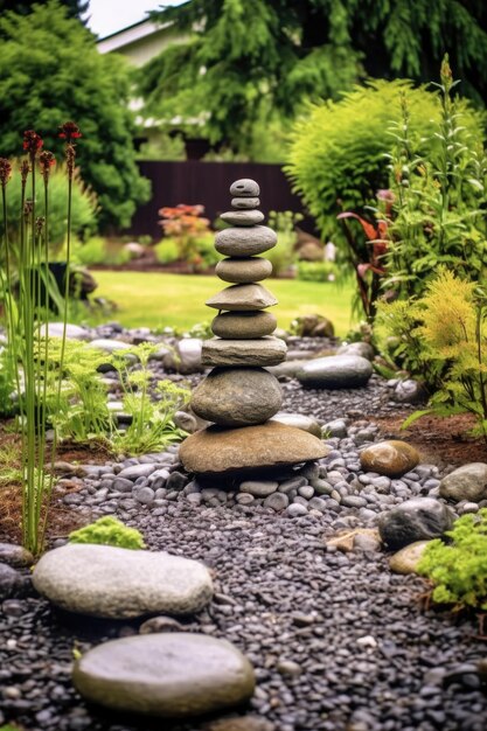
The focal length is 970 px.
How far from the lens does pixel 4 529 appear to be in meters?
4.59

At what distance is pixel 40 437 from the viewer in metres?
4.46

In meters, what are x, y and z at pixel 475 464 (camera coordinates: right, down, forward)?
(1.25, 0.53, 5.19)

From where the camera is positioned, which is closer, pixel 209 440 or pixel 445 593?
pixel 445 593

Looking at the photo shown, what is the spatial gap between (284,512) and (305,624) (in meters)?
1.18

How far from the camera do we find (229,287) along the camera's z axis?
5.55m

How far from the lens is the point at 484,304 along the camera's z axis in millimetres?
5492

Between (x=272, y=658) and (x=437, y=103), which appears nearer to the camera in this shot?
(x=272, y=658)

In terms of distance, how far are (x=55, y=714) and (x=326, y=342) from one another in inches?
261

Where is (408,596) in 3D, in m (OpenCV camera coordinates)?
(0.67, 0.94, 3.94)

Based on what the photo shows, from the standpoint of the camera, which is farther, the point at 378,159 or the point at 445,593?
the point at 378,159

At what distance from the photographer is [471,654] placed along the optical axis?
11.4ft

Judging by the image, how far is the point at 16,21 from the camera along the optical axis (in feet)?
58.1

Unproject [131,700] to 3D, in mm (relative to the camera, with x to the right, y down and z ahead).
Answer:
(-354, 1056, 3051)

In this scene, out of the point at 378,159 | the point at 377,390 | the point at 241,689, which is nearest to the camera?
the point at 241,689

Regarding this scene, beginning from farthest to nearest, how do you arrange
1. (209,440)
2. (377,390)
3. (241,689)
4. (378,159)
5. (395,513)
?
1. (378,159)
2. (377,390)
3. (209,440)
4. (395,513)
5. (241,689)

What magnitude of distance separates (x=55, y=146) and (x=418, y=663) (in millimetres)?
13466

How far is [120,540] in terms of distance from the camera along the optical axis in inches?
162

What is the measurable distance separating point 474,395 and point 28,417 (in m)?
2.60

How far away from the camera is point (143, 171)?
69.8ft

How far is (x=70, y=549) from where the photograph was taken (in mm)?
3840

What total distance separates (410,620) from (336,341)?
5938mm

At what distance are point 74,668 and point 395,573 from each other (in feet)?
5.14
